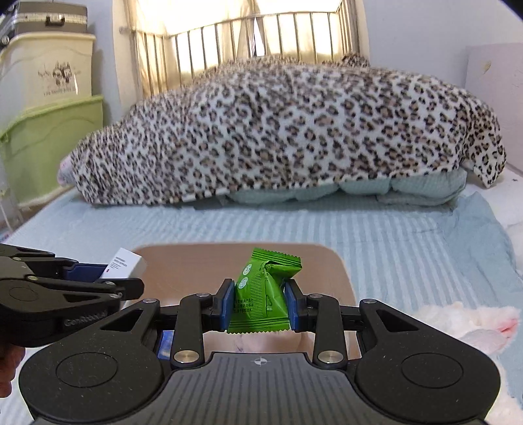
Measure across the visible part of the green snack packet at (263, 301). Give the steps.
True size ≈ 4.2 cm
Opposite edges: (257, 332), (273, 251)
Size in the image = √((273 − 257)² + (332 − 251)²) = 83 px
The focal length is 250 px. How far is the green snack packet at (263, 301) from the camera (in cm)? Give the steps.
Distance = focal length × true size ÷ size in the image = 250 × 4.2 ÷ 83 = 12.7 cm
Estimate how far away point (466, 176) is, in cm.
47.8
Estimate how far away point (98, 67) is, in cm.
103.0
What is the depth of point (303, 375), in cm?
5.1
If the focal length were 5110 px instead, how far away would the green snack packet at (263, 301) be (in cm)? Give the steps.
Distance = focal length × true size ÷ size in the image = 5110 × 4.2 ÷ 83 = 258.6 cm
